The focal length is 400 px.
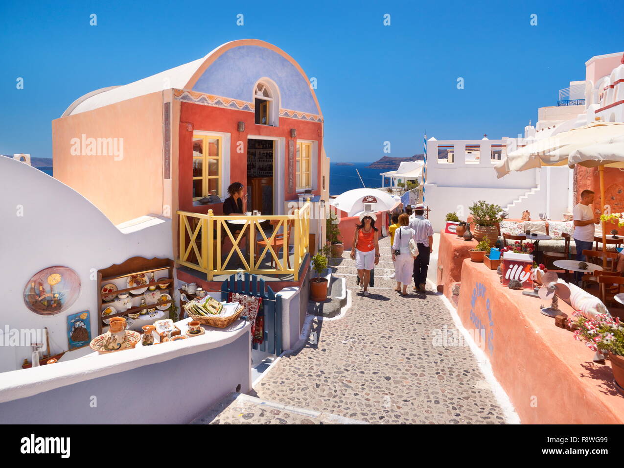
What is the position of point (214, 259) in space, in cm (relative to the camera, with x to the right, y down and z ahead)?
(-193, 51, 797)

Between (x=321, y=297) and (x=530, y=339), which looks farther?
(x=321, y=297)

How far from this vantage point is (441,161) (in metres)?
19.6

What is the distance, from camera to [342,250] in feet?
49.9

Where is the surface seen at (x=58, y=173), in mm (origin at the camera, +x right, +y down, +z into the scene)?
(-7422, -1784, 11792)

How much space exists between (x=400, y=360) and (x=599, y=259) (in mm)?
4051

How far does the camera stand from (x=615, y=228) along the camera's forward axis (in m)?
9.92

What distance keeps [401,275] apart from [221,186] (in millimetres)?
4615

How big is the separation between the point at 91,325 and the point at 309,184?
7091 mm

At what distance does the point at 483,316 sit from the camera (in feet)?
20.5

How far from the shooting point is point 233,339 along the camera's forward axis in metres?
4.92

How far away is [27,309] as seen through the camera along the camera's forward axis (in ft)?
19.0

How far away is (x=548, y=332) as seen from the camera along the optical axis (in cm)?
396

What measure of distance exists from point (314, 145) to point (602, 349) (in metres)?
9.68

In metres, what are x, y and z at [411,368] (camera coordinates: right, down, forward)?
(1.47, 1.98, 5.90)

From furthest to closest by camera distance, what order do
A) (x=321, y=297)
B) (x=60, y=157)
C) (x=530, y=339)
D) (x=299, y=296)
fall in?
(x=60, y=157), (x=321, y=297), (x=299, y=296), (x=530, y=339)

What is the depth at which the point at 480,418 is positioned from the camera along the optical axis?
4.51 metres

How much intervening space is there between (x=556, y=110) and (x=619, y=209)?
25.3 m

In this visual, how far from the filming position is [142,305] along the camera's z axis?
740cm

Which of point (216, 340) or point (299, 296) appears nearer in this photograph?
point (216, 340)

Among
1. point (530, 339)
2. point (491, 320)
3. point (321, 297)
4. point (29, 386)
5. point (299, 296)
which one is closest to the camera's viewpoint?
point (29, 386)

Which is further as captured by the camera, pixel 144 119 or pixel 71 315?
pixel 144 119

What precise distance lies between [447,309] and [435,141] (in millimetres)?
11500
